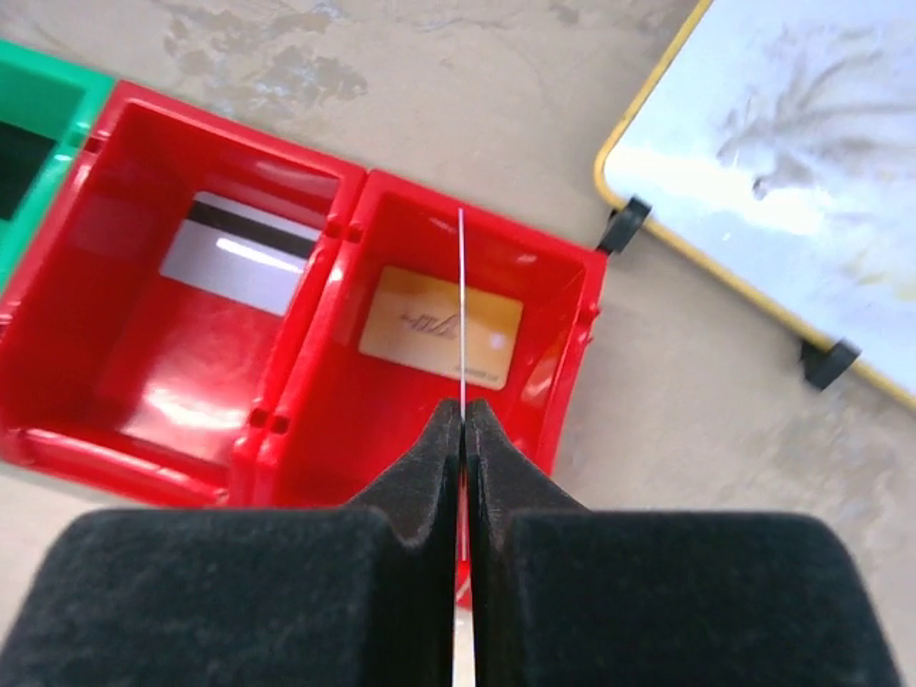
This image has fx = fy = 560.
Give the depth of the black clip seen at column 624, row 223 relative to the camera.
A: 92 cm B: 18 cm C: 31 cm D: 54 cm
C: 31 cm
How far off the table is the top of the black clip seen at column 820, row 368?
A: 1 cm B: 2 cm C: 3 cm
C: 3 cm
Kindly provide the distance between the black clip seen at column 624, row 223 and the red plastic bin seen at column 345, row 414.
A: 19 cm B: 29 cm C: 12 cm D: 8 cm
A: 19 cm
